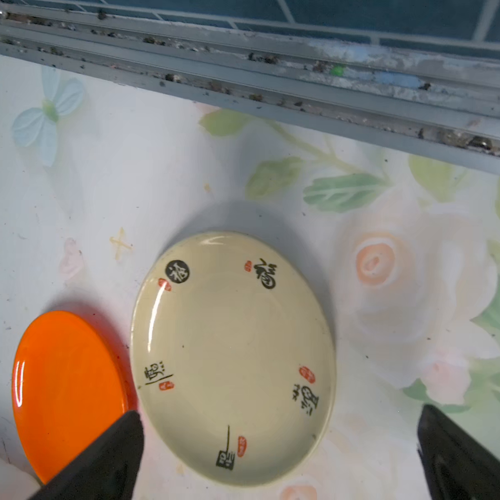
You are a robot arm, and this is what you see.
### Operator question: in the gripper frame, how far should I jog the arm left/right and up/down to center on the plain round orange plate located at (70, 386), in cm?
left: 18.7 centimetres / down: 12.5 centimetres

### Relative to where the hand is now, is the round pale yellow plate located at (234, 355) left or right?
left

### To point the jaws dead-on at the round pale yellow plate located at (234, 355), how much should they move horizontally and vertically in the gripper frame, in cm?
left: 2.7 centimetres / down: 5.5 centimetres

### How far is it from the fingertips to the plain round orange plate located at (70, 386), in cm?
25.6 centimetres

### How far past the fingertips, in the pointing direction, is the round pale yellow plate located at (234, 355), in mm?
86 millimetres

